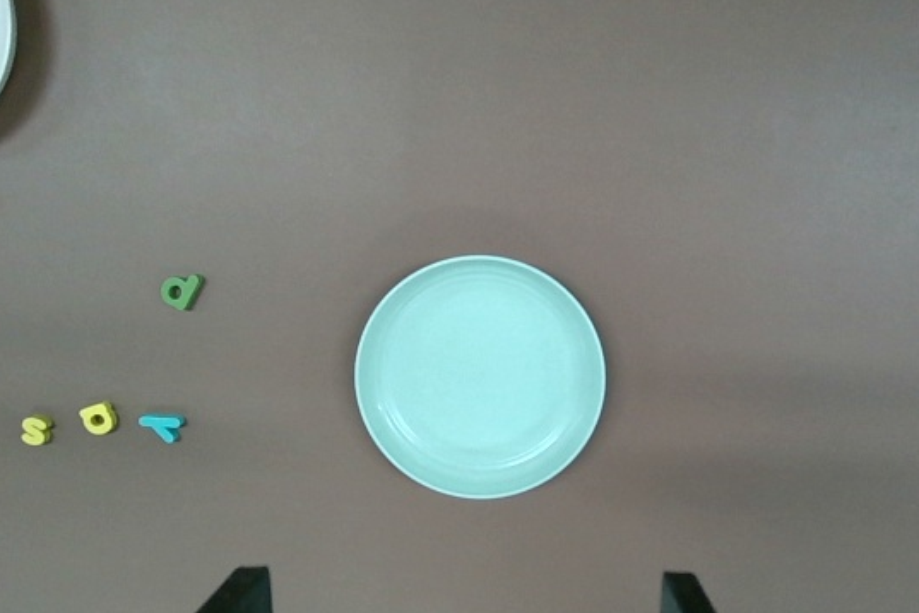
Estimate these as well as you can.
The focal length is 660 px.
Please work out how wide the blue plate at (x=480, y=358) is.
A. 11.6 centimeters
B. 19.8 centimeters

B.

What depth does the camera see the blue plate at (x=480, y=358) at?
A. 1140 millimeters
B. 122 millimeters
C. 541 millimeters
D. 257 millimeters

C.

